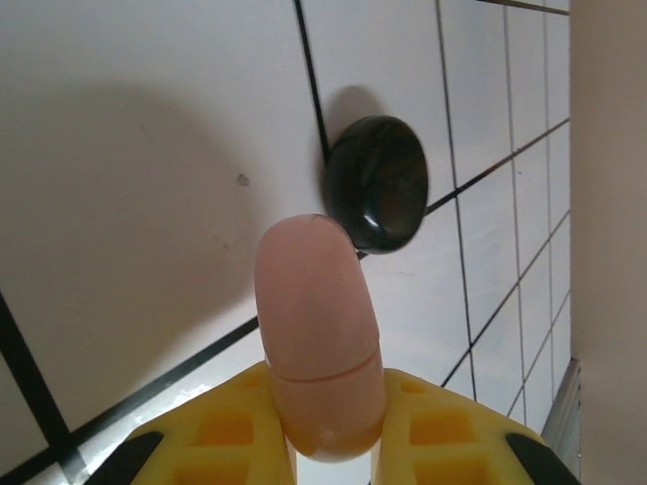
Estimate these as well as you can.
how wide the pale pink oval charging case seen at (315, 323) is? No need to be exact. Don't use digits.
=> two centimetres
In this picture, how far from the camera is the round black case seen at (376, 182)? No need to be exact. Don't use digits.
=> thirteen centimetres
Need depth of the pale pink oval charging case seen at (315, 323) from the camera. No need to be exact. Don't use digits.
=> six centimetres
